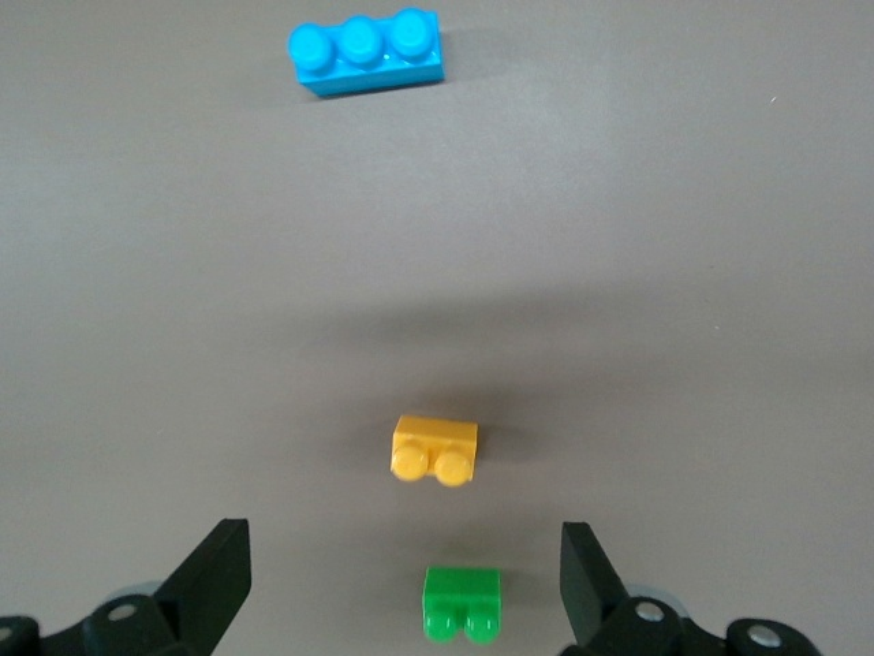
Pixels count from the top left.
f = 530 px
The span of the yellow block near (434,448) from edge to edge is 2.4 inches.
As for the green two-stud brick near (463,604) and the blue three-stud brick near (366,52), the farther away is the green two-stud brick.
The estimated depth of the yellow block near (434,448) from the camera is 15.5 inches.
